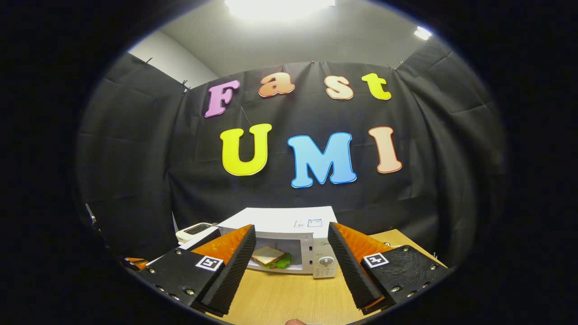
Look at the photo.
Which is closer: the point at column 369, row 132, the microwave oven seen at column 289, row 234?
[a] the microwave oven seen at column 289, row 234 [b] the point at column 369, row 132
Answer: a
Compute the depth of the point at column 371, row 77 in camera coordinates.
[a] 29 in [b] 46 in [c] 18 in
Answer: a
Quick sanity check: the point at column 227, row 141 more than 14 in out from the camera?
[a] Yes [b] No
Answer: a
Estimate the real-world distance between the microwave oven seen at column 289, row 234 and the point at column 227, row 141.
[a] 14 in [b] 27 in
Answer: b
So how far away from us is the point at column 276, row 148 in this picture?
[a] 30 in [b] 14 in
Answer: a
